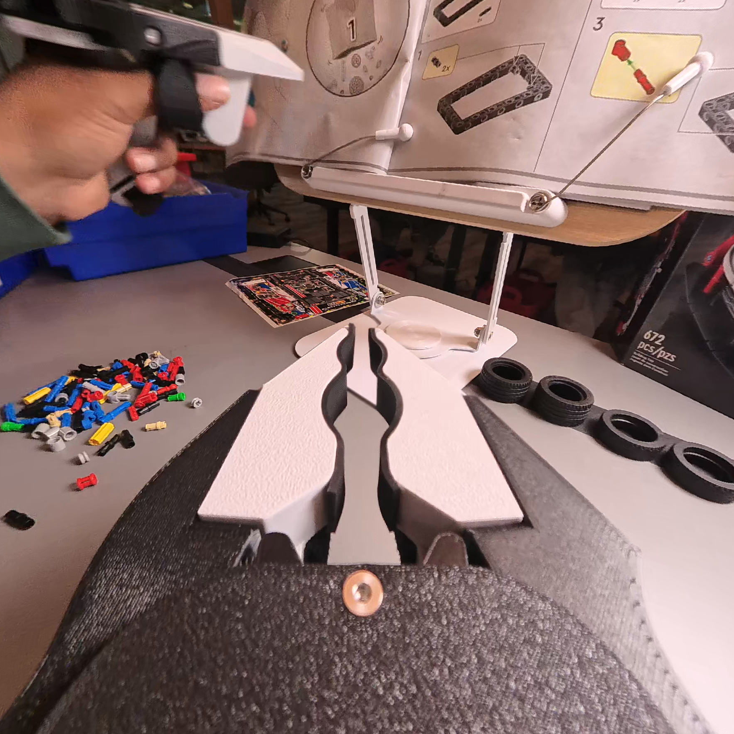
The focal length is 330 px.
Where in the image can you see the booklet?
(505,92)

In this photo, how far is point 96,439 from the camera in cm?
22.9

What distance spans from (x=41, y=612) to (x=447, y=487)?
0.20 meters

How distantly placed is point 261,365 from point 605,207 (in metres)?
0.29

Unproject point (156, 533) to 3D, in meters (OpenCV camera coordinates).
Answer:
(-0.038, 0.030, 0.061)

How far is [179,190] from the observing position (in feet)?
1.78

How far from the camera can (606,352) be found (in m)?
0.39

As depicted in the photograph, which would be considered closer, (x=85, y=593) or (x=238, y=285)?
(x=85, y=593)

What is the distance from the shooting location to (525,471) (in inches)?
2.90

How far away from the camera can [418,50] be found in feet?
0.77

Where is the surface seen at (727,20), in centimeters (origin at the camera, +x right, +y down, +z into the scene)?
(17.8, -17.1, 16.1)

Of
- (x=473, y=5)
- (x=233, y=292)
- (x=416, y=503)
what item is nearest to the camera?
(x=416, y=503)

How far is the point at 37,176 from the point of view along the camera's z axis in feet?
0.59

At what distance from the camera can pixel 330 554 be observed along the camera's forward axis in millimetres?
182

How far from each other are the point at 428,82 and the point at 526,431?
0.27 metres

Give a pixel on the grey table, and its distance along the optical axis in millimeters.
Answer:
(183,328), 373 millimeters

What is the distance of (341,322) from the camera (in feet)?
1.31

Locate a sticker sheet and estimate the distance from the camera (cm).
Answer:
(307, 292), 47.7 cm

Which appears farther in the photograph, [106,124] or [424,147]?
[424,147]

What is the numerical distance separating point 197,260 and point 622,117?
0.58 metres
